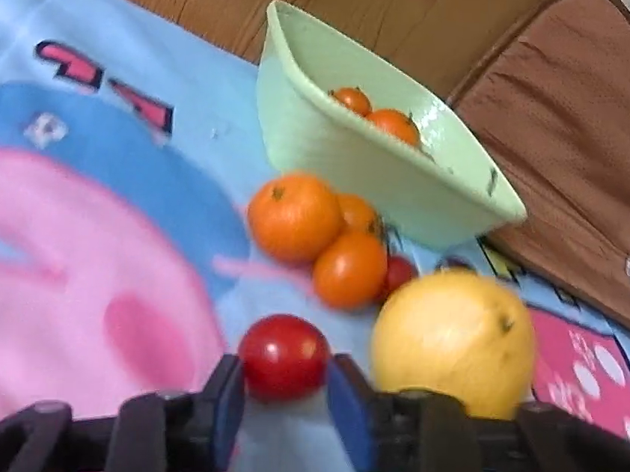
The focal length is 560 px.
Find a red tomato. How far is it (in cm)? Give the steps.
Position in the image: (281, 351)
Edge pixels: (274, 315), (296, 398)
Span in pixels = √((296 - 274)² + (398 - 315)²) = 86 px
Actual span ≈ 2.5 cm
Distance = focal length × actual span / span in pixels = 560 × 2.5 / 86 = 16.3 cm
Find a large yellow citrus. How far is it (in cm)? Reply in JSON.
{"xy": [456, 333], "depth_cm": 17.7}
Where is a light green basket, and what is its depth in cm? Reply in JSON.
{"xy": [448, 199], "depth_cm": 28.3}
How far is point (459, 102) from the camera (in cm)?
47.1
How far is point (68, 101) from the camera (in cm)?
22.2
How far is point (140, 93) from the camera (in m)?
0.26
